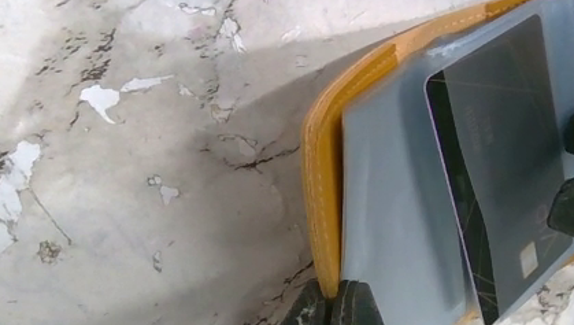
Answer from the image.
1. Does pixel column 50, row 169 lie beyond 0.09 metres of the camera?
yes
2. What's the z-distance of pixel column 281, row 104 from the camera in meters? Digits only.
0.163
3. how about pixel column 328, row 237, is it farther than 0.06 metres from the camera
yes
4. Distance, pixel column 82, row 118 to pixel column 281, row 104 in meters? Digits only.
0.049
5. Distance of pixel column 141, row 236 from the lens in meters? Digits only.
0.156
